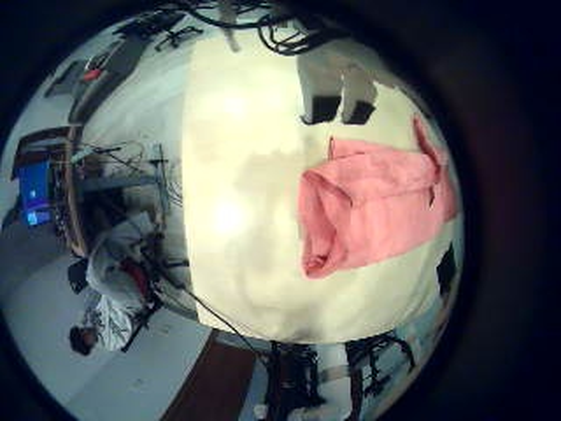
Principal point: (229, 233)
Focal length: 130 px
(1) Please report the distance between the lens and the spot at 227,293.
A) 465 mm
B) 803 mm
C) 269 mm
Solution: C)
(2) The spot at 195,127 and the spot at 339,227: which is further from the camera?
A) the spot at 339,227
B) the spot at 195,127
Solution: B)
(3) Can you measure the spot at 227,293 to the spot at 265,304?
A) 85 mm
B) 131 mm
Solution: A)
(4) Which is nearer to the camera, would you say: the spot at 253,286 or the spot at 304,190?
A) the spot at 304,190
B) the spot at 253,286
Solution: A)
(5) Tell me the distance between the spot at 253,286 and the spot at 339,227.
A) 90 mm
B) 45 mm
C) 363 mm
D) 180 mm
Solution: D)
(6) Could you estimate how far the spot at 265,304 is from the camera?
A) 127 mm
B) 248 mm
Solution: B)
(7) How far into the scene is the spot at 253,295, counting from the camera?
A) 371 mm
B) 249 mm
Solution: B)
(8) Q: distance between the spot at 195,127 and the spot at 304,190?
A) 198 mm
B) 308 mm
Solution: A)
